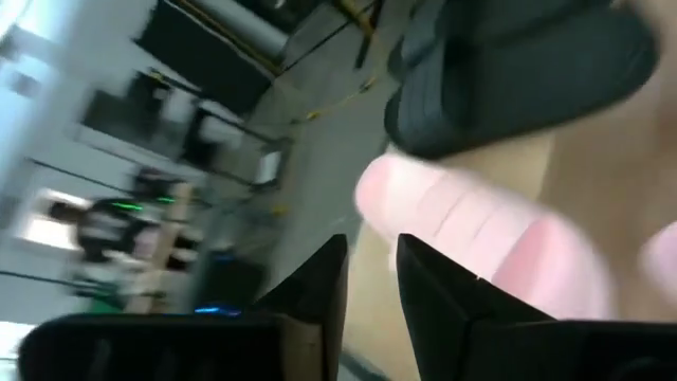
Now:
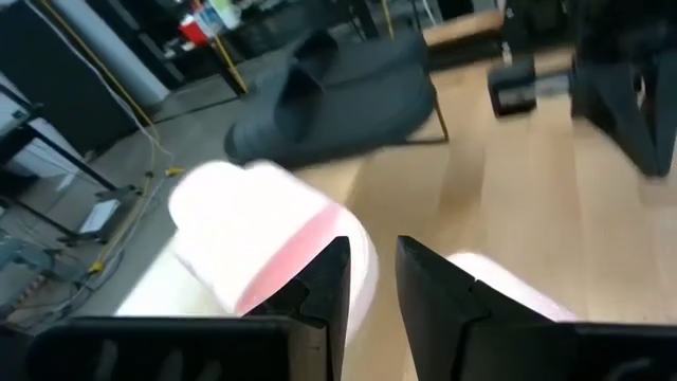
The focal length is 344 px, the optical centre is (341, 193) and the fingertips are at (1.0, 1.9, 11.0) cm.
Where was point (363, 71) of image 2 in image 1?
[528, 17]
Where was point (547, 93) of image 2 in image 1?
out of view
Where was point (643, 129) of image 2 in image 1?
out of view
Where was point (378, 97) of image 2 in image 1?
[565, 54]
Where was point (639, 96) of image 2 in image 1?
out of view
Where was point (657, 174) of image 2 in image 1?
out of view
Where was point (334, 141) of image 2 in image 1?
[518, 119]
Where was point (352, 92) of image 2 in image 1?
[523, 47]
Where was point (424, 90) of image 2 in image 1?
[643, 41]
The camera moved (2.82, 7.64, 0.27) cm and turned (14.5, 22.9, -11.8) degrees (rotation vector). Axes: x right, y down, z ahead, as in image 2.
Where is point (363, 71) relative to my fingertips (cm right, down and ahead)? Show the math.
Same point in image 1: (528, 17)
Lens distortion: small
With the camera's turn undone = (528, 17) rotated by (-14.5, -22.9, 11.8) degrees = (385, 151)
Disparity in y = 151 - 71 = 80 px
Pixels from centre = 151 - 193 = -42 px
Depth = (focal length * move down - pixels from centre * move ahead) / disparity = (344 * 7.64 - (-42) * 0.27) / 80 = (2628.16 - (-11.34)) / 80 = 2639.5 / 80 = 33.0 cm
Right of the camera = (x - centre x) * depth / focal length = (363 - 341) * 33.0 / 344 = 2.1 cm
Down from the camera = (y - centre y) * depth / focal length = (71 - 193) * 33.0 / 344 = -11.7 cm
Offset = (right, down, depth) - fingertips = (2.1, -11.7, 33.0) - (1.0, 1.9, 11.0) = (1.1, -13.6, 22.0) cm
Between the fingers? no
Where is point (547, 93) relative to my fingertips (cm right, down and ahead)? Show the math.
Same point in image 1: out of view, so can't triangulate
Estimated depth ≈ 26.7 cm
Right of the camera ≈ 16.2 cm
Down from the camera ≈ -7.9 cm
Offset = (right, down, depth) - fingertips = (16.2, -7.9, 26.7) - (1.0, 1.9, 11.0) = (15.2, -9.8, 15.7) cm
Between the fingers? no
